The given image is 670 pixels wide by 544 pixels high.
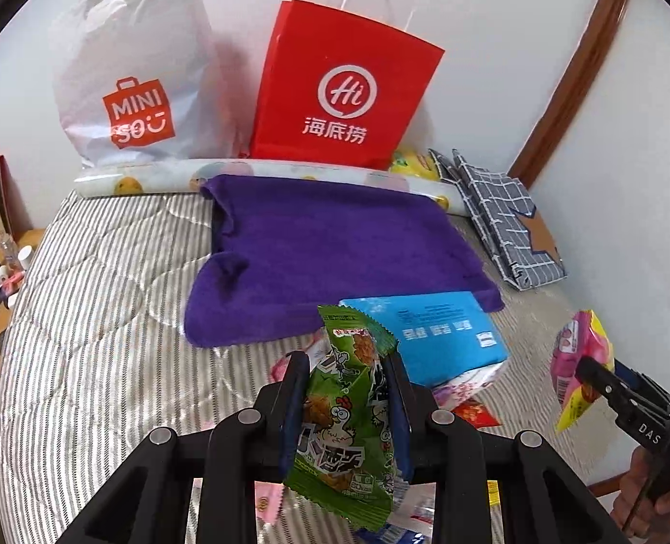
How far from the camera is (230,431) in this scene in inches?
2.59

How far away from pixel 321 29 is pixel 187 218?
293 mm

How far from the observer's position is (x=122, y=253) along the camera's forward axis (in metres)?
0.260

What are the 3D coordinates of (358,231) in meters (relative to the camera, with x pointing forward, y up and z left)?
(0.390, 0.053, -0.031)

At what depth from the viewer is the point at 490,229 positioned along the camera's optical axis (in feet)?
1.516

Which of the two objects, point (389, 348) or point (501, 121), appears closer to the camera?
point (389, 348)

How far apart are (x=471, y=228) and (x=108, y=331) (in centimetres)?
57.9

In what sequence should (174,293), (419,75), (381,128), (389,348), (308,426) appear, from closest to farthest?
(308,426) < (389,348) < (174,293) < (419,75) < (381,128)

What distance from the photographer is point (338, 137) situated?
0.419m

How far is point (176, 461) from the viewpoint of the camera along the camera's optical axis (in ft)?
0.185

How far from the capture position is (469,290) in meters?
0.363

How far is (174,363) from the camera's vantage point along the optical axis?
209 mm

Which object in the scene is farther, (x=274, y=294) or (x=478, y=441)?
(x=274, y=294)

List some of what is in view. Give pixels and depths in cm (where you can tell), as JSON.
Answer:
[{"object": "purple towel", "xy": [321, 247], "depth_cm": 34.9}, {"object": "white plastic bag", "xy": [133, 83], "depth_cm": 23.1}, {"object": "red paper bag", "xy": [340, 88], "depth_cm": 35.8}, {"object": "blue tissue pack", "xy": [437, 338], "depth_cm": 22.8}, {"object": "striped bed", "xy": [90, 304]}, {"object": "green snack packet", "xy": [345, 432], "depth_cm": 9.0}]

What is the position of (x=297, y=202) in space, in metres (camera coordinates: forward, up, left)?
(0.387, 0.092, 0.050)

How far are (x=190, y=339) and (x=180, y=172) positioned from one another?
22.4cm

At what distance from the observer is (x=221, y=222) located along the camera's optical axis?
30.3 centimetres

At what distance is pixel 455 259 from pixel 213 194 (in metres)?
0.327
